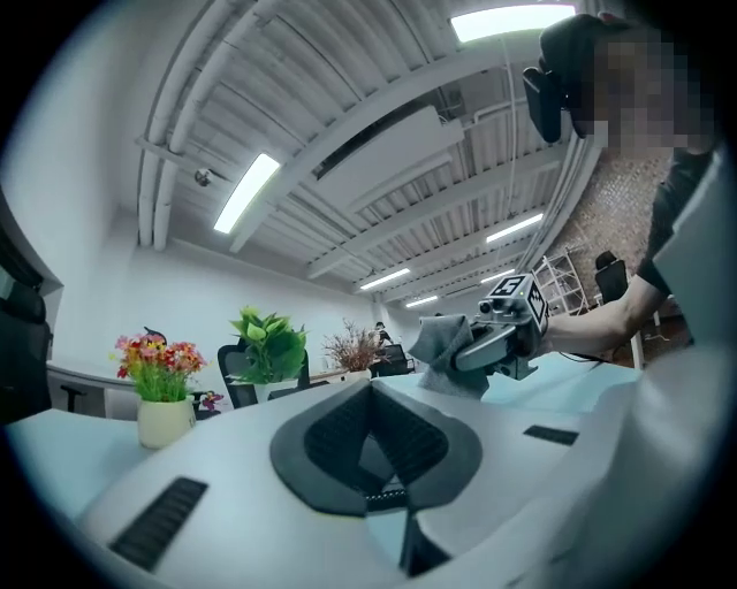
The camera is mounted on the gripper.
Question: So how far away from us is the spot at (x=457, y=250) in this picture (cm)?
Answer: 435.8 cm

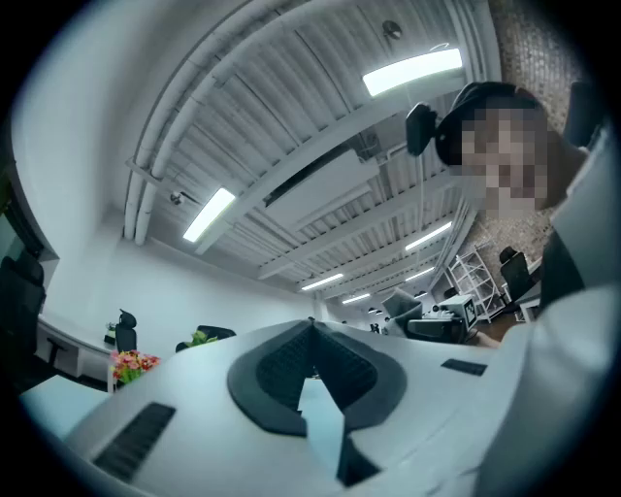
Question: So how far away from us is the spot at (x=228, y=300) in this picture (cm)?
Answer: 328.0 cm

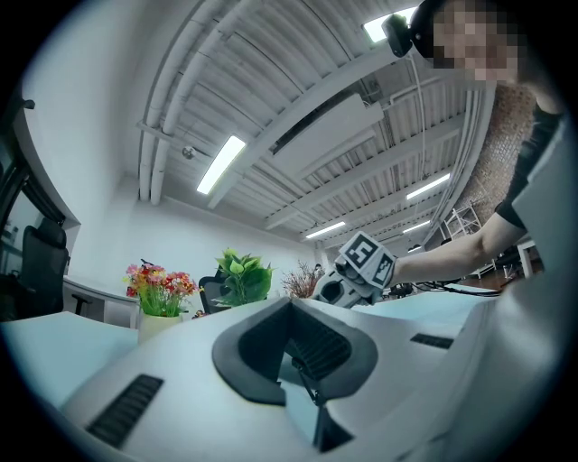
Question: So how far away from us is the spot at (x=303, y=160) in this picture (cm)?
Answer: 222.3 cm

